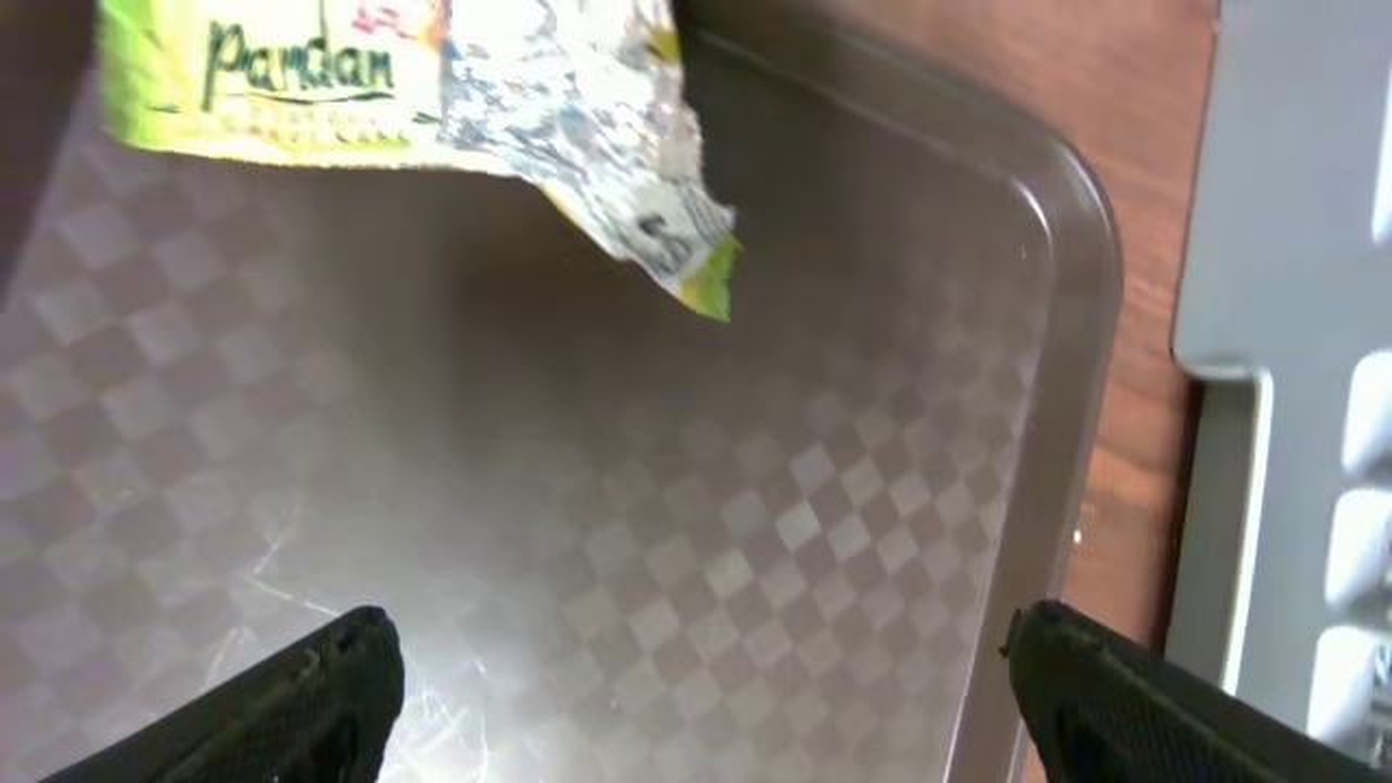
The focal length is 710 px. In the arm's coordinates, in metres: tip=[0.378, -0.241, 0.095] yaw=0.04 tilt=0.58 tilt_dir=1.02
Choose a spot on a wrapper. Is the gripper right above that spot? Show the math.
Wrapper: pixel (436, 88)
Where the gripper would land: (569, 523)
Error right in the picture ≈ -0.035 m
Error up in the picture ≈ 0.109 m
Picture right, in the arm's axes = (cos(yaw), sin(yaw)) = (cos(0.04), sin(0.04)) = (0.999, 0.040)
Picture up, in the arm's axes = (-sin(yaw), cos(yaw)) = (-0.040, 0.999)
Move = error right · picture right + error up · picture up = -0.035 · (0.999, 0.040) + 0.109 · (-0.040, 0.999) = (-0.039, 0.107) m
Target = tip + move = (0.378, -0.241) + (-0.039, 0.107) = (0.339, -0.134) m
Length of the move = √((-0.039)² + 0.107²) = 0.114 m
Lined up (within 0.02 m)? 0.114 ≥ 0.02, so no
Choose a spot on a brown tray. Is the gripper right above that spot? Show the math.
Brown tray: pixel (873, 436)
Where the gripper would land: (569, 523)
Error right in the picture ≈ 0.093 m
Error up in the picture ≈ 0.023 m
Picture right, in the arm's axes = (cos(yaw), sin(yaw)) = (cos(0.04), sin(0.04)) = (0.999, 0.040)
Picture up, in the arm's axes = (-sin(yaw), cos(yaw)) = (-0.040, 0.999)
Move = error right · picture right + error up · picture up = 0.093 · (0.999, 0.040) + 0.023 · (-0.040, 0.999) = (0.092, 0.027) m
Target = tip + move = (0.378, -0.241) + (0.092, 0.027) = (0.470, -0.214) m
Length of the move = √(0.092² + 0.027²) = 0.096 m
Lined up (within 0.02 m)? 0.096 ≥ 0.02, so no
